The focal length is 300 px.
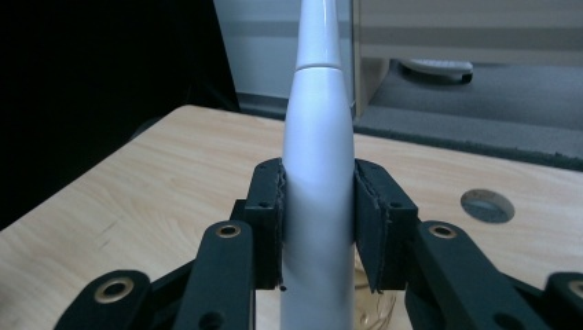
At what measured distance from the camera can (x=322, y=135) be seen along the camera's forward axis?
9.2 cm

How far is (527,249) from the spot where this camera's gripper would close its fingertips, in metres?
0.272

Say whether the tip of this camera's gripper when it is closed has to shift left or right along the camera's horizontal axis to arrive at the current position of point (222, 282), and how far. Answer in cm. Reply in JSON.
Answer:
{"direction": "left", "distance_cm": 2.2}

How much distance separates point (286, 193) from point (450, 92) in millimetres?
1696

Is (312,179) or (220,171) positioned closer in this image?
(312,179)

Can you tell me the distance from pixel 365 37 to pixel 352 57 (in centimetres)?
10.0

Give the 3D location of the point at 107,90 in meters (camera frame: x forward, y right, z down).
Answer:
(1.162, -0.714, -0.297)

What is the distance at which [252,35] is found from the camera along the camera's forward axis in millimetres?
1472

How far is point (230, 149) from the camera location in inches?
18.35

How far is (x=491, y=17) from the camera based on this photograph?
100.0cm

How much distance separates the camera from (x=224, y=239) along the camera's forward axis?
68 mm

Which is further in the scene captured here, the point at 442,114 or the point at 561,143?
the point at 442,114

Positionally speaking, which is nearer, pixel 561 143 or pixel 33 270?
pixel 33 270

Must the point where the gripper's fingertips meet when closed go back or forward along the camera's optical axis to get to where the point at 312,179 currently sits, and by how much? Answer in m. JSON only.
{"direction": "back", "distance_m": 0.020}

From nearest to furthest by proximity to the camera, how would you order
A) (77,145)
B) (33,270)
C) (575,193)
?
(575,193) < (33,270) < (77,145)

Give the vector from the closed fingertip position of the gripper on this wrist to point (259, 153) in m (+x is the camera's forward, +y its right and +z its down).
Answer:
(0.334, -0.055, -0.027)

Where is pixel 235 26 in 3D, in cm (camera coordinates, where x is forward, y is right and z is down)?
(148.1, -27.1, -69.3)

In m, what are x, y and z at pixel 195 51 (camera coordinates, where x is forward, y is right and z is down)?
(1.413, -0.448, -0.543)

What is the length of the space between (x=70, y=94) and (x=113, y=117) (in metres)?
0.177

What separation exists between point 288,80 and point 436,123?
2.451 feet

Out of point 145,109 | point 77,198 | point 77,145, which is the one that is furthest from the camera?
point 145,109

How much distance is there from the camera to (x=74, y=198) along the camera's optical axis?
0.434 m

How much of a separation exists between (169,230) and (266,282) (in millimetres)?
316

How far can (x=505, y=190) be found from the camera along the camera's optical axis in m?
0.327

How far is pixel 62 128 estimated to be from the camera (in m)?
1.046

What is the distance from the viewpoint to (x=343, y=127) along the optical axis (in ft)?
0.311

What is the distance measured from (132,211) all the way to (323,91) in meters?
0.381
